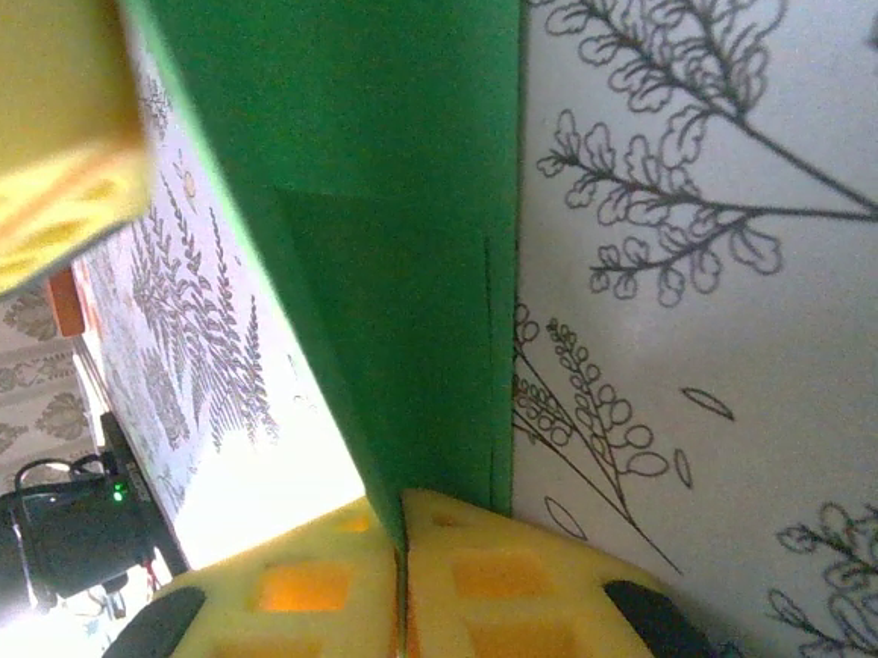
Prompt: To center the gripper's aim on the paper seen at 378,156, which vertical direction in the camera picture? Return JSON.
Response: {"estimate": "up"}

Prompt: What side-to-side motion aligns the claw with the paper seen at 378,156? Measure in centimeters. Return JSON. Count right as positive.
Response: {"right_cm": -0.3}

